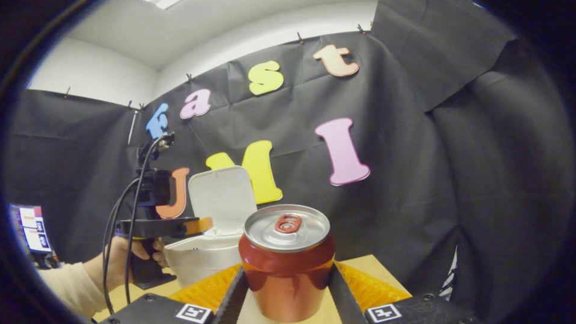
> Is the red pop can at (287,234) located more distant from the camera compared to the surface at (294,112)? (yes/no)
no
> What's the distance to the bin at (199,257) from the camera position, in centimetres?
27.6cm
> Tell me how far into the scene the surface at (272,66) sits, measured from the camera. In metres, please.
0.982m
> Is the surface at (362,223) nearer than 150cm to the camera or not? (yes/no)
yes
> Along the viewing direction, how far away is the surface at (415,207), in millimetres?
616mm
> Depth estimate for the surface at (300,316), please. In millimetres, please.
102mm
